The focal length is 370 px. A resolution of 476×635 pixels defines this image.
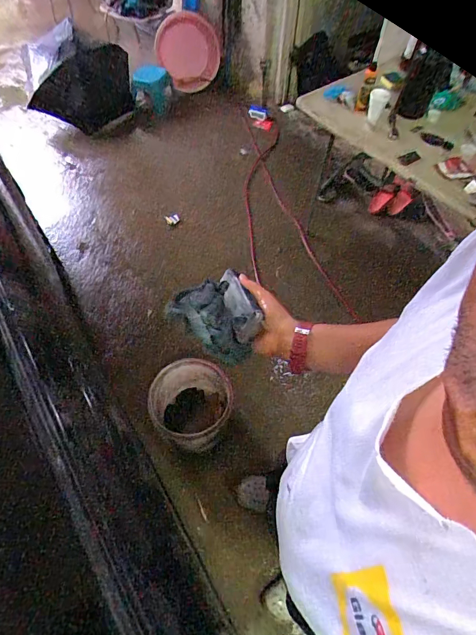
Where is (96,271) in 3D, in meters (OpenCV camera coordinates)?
(-0.781, -0.254, 2.048)

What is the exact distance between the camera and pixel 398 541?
0.792 ft

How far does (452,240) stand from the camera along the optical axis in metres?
2.128

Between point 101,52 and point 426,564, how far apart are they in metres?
2.728

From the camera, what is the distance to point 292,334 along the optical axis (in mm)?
568

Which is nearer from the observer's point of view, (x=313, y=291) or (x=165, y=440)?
(x=165, y=440)

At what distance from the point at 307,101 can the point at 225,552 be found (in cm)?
174.2

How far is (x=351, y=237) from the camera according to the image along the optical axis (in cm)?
219.1

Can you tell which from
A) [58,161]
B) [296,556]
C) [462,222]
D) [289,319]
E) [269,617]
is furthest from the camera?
[58,161]

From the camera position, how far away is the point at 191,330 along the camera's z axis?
0.602 meters

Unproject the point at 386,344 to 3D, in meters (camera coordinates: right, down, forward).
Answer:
(0.142, 0.025, 0.355)

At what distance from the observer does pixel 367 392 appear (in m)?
0.328

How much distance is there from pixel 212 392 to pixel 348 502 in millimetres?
1233

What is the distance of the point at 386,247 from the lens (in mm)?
2193

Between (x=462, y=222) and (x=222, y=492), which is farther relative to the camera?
(x=462, y=222)

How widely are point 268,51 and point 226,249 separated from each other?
1.336 m

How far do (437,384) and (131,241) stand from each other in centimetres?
200.3

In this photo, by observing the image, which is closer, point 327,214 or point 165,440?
point 165,440

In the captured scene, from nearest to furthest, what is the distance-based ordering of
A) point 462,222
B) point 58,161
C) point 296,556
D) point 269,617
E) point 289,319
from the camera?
point 296,556
point 289,319
point 269,617
point 462,222
point 58,161

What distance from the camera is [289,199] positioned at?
2026 millimetres

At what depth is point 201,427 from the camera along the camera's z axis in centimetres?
150.8

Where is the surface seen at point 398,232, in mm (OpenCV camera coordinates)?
(936, -494, 2170)

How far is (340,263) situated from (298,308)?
0.363 metres
